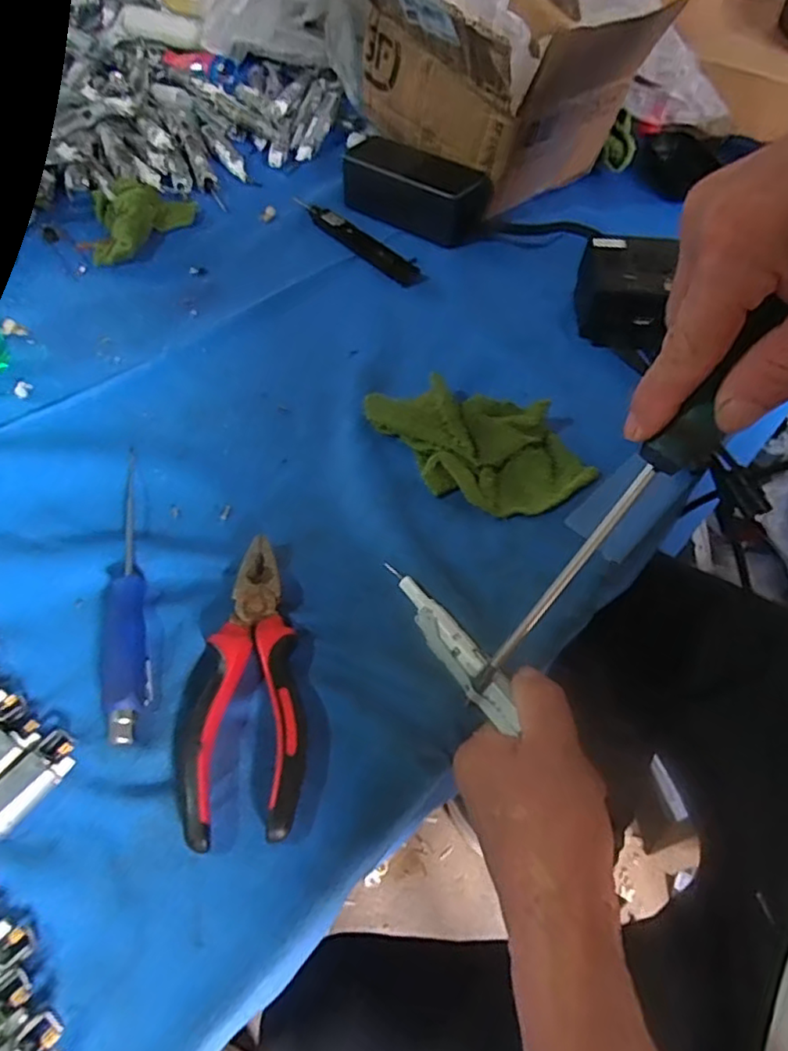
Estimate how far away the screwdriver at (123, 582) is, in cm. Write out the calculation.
Opposite edges: (130, 456), (146, 706)
Actual size parallel to the image plane ≈ 14.1 cm
Size in pixels = √((146 − 130)² + (706 − 456)²) = 251 px
Focal length ≈ 620 px
Distance = focal length × actual size / size in pixels = 620 × 14.1 / 251 = 34.8 cm
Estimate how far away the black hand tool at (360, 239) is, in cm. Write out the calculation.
Opposite edges: (298, 202), (421, 282)
Actual size parallel to the image plane ≈ 13.2 cm
Size in pixels = √((421 − 298)² + (282 − 202)²) = 147 px
Distance = focal length × actual size / size in pixels = 620 × 13.2 / 147 = 55.7 cm
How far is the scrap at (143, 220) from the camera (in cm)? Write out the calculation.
Opposite edges: (92, 260), (197, 207)
Actual size parallel to the image plane ≈ 10.6 cm
Size in pixels = √((197 − 92)² + (260 − 207)²) = 118 px
Distance = focal length × actual size / size in pixels = 620 × 10.6 / 118 = 55.7 cm
